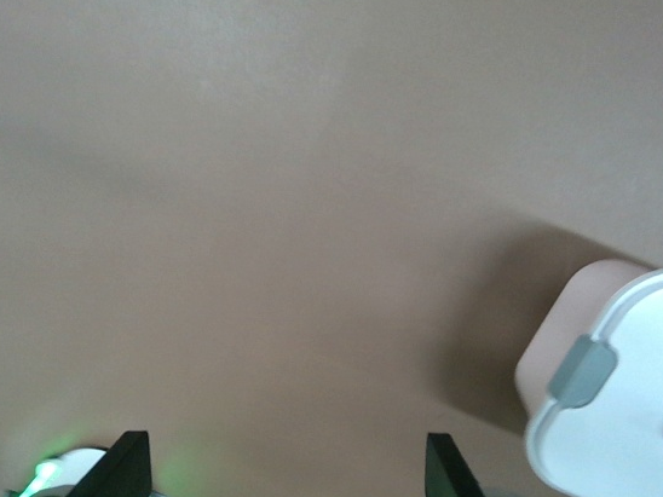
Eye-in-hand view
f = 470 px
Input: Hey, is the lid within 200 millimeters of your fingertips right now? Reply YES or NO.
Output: NO
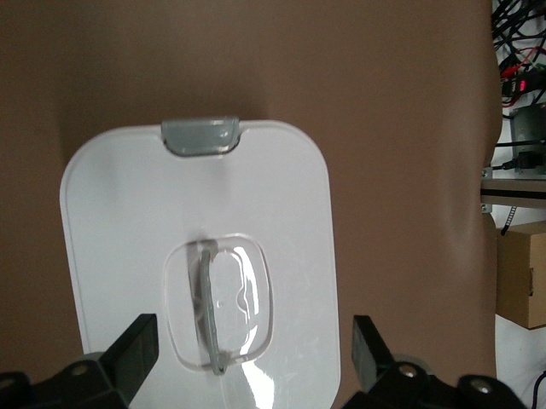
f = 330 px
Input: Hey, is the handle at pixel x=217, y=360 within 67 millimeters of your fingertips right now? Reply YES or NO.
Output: NO
